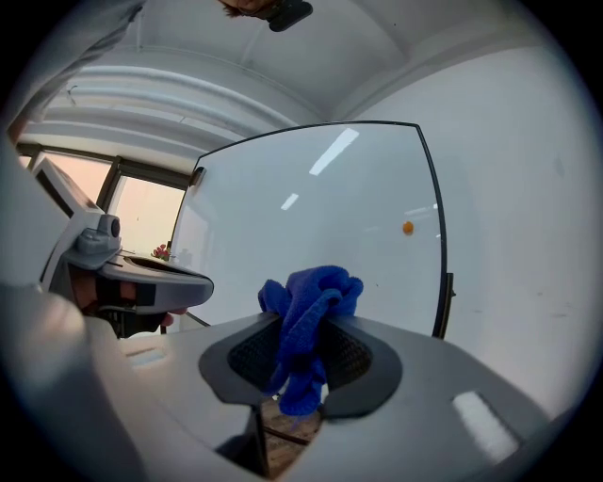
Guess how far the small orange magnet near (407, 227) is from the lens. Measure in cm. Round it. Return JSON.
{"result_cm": 35}
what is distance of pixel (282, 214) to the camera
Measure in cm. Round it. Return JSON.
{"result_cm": 46}
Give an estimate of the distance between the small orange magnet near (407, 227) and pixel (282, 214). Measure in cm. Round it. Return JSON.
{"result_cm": 38}
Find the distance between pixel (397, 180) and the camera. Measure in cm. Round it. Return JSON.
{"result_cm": 38}
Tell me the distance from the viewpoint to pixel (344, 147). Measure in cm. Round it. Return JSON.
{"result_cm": 46}
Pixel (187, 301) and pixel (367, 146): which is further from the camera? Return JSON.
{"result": "pixel (367, 146)"}
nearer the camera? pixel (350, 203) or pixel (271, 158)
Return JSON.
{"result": "pixel (350, 203)"}
